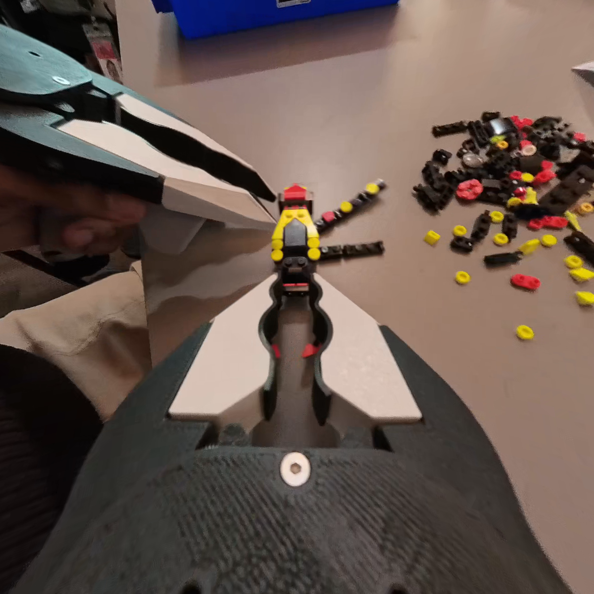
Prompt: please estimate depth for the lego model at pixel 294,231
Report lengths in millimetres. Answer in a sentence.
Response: The camera is separated from the lego model at pixel 294,231 by 158 mm.

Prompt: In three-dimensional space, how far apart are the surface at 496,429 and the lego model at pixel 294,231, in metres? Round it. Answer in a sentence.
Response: A string stretched from the surface at 496,429 to the lego model at pixel 294,231 would measure 0.16 m.

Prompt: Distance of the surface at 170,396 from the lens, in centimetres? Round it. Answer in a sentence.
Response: Relative to the camera, the surface at 170,396 sits at a depth of 7 cm.

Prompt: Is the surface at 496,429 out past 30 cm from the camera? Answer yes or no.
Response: no

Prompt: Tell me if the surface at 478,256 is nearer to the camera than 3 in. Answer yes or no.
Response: no

